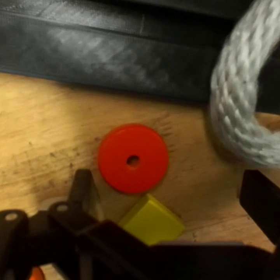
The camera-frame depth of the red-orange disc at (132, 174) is 147 millimeters.
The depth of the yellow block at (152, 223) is 155 millimeters.
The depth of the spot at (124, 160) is 144 millimeters.
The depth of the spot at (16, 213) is 104 millimeters.
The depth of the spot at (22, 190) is 150 millimeters.
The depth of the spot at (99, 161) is 145 millimeters.
